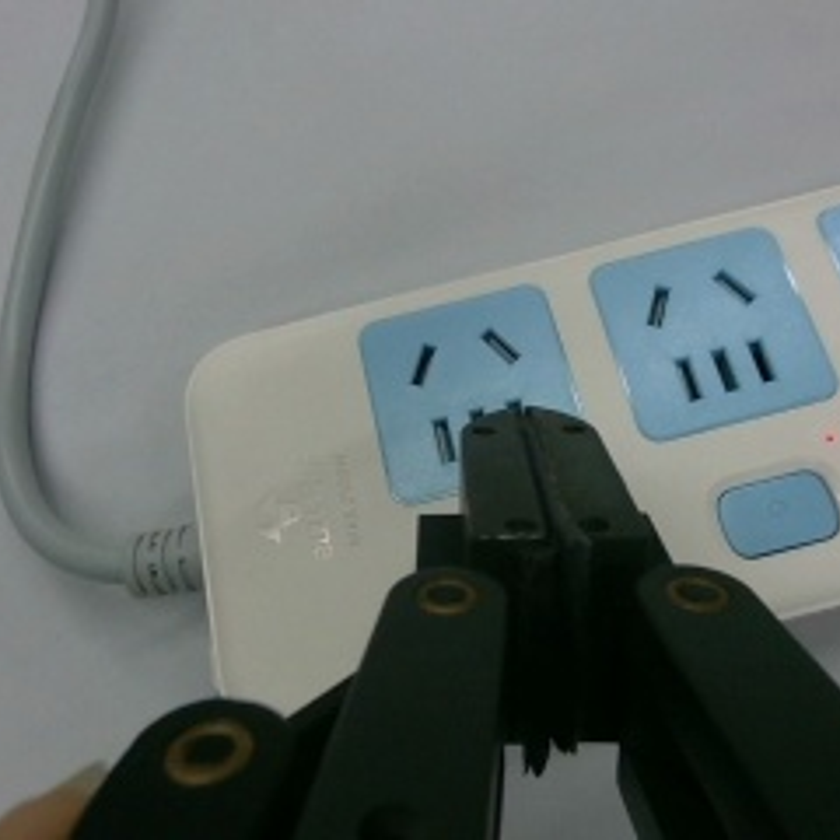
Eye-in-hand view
Suppose a sheet of paper hides the photo's left half. Would most of the white power strip be hidden? no
If this picture were rotated 90 degrees counterclockwise, which of the switch button at (775, 516) or the white power strip would be further left? the white power strip
A puck slides from the switch button at (775, 516) horizontally toward the left border of the image. Will it go over the image's central vertical line? yes
Suppose a camera move to centre the switch button at (775, 516) is too small. Which side of centre will the switch button at (775, 516) still be on, left or right? right
